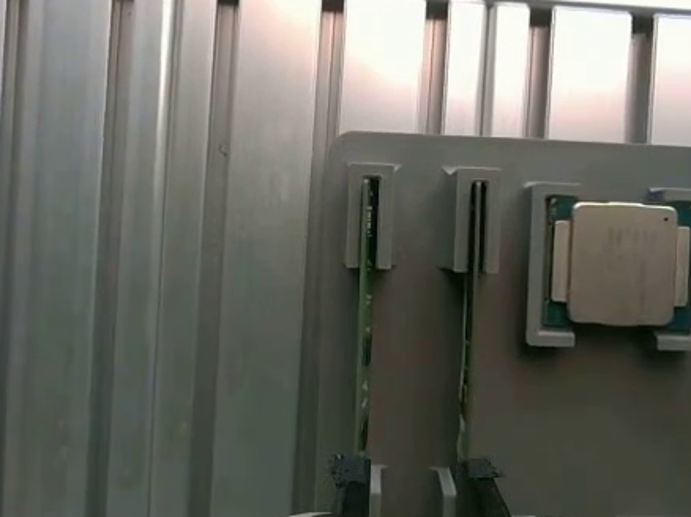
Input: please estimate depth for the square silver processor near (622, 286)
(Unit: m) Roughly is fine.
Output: Roughly 0.22 m from the viewpoint.
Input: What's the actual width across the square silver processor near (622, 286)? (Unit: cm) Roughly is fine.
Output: About 4 cm, judging by the image.
